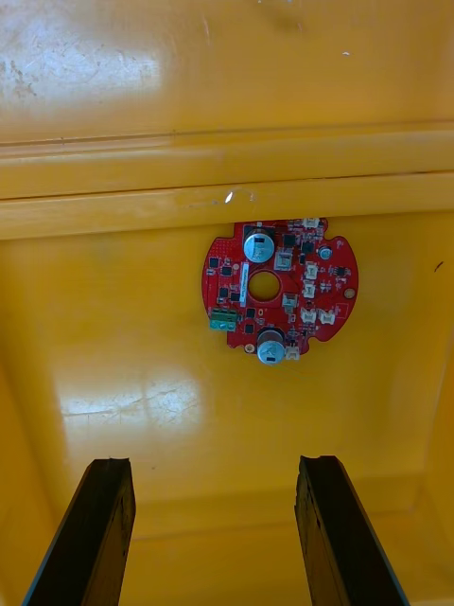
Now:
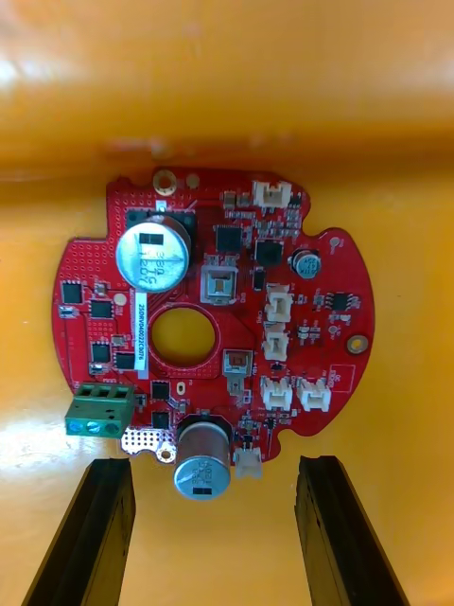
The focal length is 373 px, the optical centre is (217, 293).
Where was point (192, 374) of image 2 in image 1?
[267, 305]
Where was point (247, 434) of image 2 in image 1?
[292, 338]
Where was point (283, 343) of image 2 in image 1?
[312, 289]
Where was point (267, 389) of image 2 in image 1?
[303, 312]
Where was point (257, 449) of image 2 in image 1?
[297, 347]
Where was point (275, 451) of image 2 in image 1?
[306, 348]
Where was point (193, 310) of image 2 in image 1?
[269, 273]
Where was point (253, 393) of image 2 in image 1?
[297, 316]
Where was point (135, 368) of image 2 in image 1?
[239, 301]
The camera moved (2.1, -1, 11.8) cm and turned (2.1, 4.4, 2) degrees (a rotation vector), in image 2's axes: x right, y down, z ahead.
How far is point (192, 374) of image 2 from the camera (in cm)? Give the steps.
Same point in image 1: (267, 305)
Lens distortion: small
With the camera's turn undone = (267, 305) rotated by (-2.1, -4.4, -2) degrees = (239, 317)
Disparity in y = 317 - 374 = -57 px
Pixels from centre = 317 - 293 = 24 px
Depth = (focal length * move down - pixels from centre * move ahead) / disparity = (373 * (-1) - 24 * 11.8) / (-57) = (-373 - 283.2) / (-57) = -656.2 / (-57) = 11.5 cm
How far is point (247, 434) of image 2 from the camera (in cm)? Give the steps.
Same point in image 1: (292, 338)
Lens distortion: small
With the camera's turn undone = (292, 338) rotated by (-2.1, -4.4, -2) degrees = (265, 349)
Disparity in y = 349 - 434 = -85 px
Pixels from centre = 349 - 293 = 56 px
Depth = (focal length * move down - pixels from centre * move ahead) / disparity = (373 * (-1) - 56 * 11.8) / (-85) = (-373 - 660.8) / (-85) = -1033.8 / (-85) = 12.2 cm
